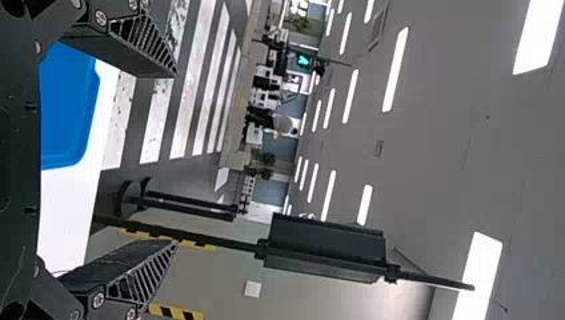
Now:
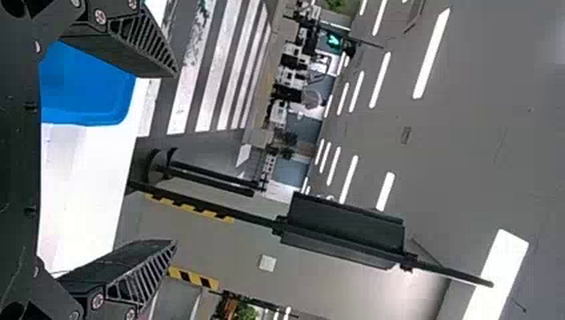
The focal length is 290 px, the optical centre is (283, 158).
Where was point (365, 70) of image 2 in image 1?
[336, 87]
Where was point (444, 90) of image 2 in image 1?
[410, 102]
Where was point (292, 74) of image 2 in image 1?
[265, 94]
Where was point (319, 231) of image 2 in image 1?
[301, 251]
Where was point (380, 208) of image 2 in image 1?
[361, 222]
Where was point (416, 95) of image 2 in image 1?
[385, 108]
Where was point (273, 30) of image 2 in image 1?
[243, 54]
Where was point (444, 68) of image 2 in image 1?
[408, 82]
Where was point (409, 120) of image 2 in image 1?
[381, 133]
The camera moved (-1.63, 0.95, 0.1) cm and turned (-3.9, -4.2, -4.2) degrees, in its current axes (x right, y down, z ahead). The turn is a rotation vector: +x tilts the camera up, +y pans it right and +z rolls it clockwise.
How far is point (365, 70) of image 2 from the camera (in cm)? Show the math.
In image 1: (336, 87)
Lens distortion: small
Without the rotation = (336, 87) rotated by (3.9, 4.2, 4.2) degrees = (366, 69)
Parallax in x = 366 - 365 = 1 px, too small to triangulate
Depth by eye: about 785.4 cm
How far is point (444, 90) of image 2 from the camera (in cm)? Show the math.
In image 1: (410, 102)
Lens distortion: small
Without the rotation = (410, 102) rotated by (3.9, 4.2, 4.2) degrees = (443, 90)
Parallax in x = 443 - 444 = -1 px, too small to triangulate
Depth by eye: about 335.7 cm
